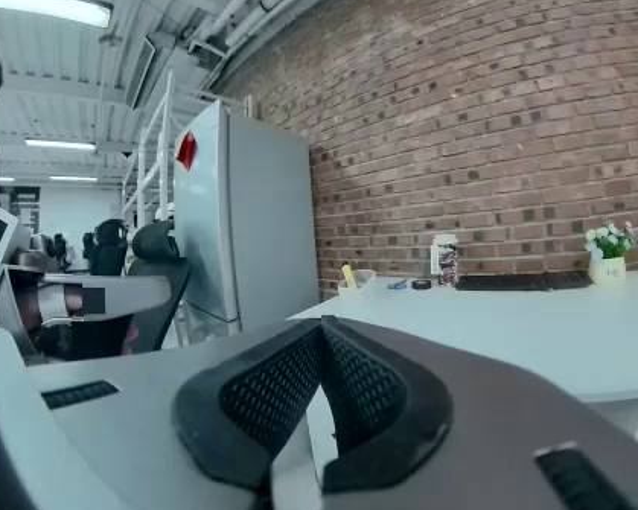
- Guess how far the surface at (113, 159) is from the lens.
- Somewhere near 2749 millimeters.
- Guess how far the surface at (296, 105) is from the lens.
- Somewhere near 1223 millimeters.
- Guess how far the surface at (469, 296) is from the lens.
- Somewhere near 659 millimeters.
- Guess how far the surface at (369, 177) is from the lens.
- Somewhere near 1010 millimeters.
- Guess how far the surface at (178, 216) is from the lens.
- Somewhere near 996 millimeters.
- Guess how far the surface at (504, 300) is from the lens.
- Somewhere near 565 millimeters.
